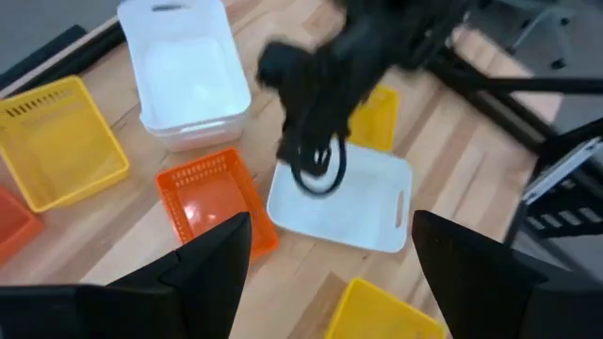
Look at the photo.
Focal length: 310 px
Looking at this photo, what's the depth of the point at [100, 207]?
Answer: Maybe 42 cm.
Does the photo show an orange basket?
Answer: Yes.
